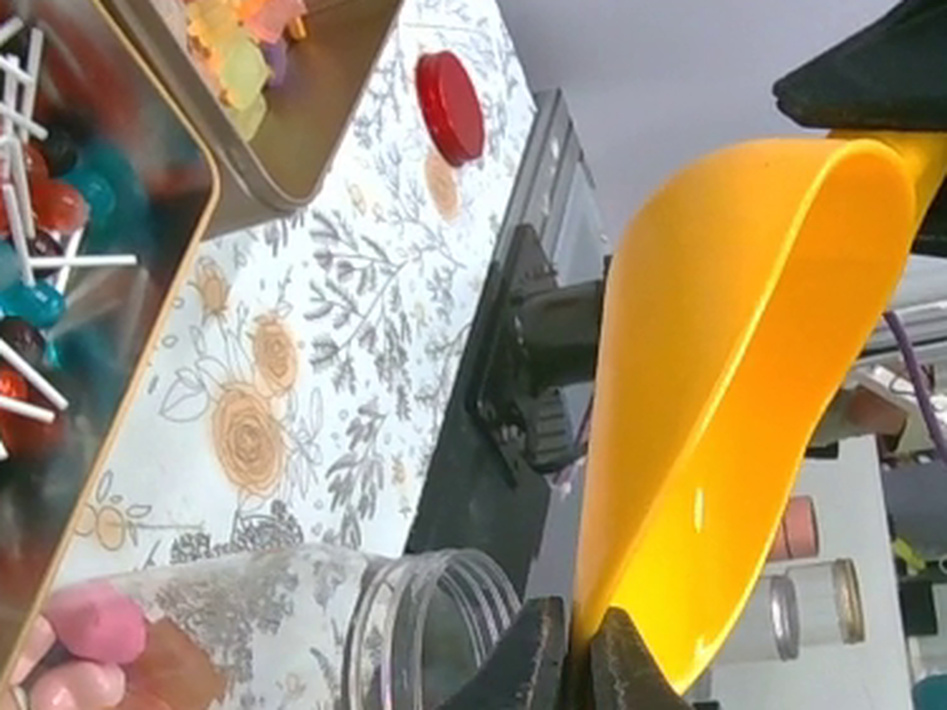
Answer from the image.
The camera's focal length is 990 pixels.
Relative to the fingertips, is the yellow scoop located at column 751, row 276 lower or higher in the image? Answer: higher
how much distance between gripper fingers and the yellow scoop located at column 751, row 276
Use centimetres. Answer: 5.8
